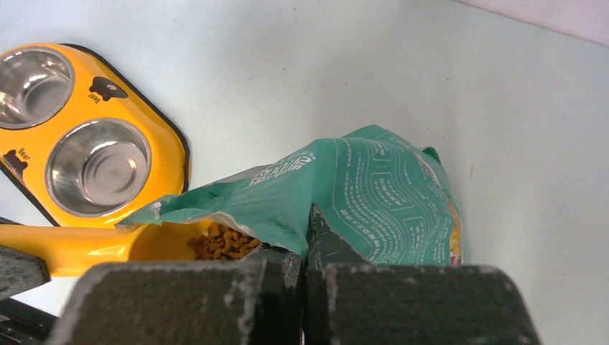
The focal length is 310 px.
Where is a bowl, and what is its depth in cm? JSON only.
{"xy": [98, 163], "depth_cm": 44.9}
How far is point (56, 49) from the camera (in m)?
0.458
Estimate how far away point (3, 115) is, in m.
0.437
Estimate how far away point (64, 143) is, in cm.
42.0
